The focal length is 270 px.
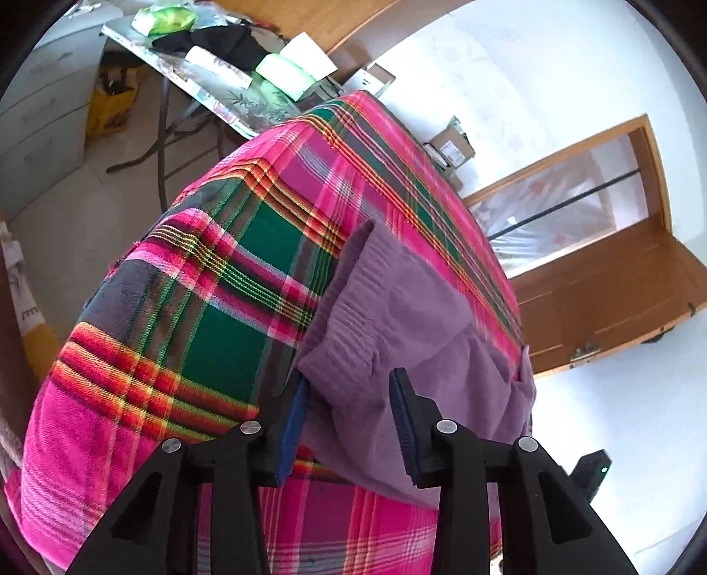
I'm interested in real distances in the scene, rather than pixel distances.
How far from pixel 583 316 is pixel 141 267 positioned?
173.8 centimetres

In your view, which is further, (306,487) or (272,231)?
(272,231)

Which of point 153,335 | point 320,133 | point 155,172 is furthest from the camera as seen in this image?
point 155,172

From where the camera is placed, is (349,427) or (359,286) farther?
(359,286)

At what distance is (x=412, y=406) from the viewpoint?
9.0 centimetres

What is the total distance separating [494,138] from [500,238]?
0.852 metres

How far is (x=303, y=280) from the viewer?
0.168m

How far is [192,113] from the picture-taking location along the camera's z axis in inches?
19.21

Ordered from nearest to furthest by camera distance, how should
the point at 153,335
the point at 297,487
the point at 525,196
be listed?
the point at 153,335 < the point at 297,487 < the point at 525,196

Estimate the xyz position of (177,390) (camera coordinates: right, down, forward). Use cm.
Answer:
(-7.4, 3.7, 9.5)

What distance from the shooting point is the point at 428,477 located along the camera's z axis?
0.063 meters

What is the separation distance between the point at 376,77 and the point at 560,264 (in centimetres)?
176.7

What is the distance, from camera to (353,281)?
15.4cm

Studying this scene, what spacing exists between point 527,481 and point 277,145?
240mm

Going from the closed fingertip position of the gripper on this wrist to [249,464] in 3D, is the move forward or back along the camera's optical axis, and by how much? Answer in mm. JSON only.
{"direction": "back", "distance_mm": 68}

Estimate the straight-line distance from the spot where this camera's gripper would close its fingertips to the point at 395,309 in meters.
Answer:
0.054

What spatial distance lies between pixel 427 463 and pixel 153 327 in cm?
11.5

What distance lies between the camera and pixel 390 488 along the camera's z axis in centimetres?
14.9

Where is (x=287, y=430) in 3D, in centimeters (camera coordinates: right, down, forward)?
(-2.1, 4.0, 7.9)

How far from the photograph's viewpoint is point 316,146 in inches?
8.90

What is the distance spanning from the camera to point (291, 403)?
0.091 meters

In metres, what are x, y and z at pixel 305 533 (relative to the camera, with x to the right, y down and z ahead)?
(-0.025, 0.123, 0.107)

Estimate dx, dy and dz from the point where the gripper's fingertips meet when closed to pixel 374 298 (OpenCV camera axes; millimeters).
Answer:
(13, -38, 26)

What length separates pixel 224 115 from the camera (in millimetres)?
330

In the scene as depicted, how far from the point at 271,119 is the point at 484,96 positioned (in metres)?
1.277

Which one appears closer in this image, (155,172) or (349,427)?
(349,427)

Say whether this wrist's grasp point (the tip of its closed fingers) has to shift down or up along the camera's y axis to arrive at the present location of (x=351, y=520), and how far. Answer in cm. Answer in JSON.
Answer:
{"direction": "down", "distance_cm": 9.8}
